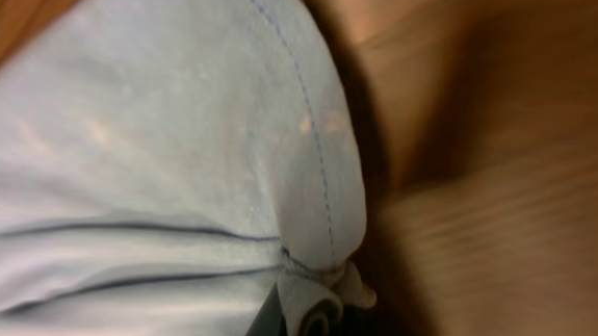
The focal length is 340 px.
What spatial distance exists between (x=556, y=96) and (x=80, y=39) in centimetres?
14.6

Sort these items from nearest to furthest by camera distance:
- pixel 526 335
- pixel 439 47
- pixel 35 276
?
1. pixel 439 47
2. pixel 526 335
3. pixel 35 276

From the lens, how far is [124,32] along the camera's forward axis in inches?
4.44

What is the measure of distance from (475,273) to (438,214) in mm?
24

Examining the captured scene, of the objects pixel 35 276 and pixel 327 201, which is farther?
pixel 35 276

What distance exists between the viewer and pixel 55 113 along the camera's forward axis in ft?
0.426

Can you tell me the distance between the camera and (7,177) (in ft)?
0.469

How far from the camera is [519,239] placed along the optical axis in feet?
0.316

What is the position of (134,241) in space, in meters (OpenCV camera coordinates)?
(-0.062, 0.028, 0.127)

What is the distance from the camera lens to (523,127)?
8.5cm

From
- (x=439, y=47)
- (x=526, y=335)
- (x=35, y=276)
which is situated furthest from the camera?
(x=35, y=276)

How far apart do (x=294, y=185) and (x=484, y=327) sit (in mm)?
82

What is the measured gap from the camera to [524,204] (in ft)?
0.302

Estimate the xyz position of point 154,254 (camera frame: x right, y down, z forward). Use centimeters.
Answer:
(-5.3, 3.2, 12.5)

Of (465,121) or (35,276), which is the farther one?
(35,276)

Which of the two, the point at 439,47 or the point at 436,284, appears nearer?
the point at 439,47

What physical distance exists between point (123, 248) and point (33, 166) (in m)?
0.051

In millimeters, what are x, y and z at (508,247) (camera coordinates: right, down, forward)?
(63, 24, 98)

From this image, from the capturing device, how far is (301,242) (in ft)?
0.331

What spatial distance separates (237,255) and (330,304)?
4.8 cm

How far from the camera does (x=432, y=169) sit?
3.80 inches

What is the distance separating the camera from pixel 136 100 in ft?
0.384

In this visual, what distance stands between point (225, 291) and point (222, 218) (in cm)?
2.6
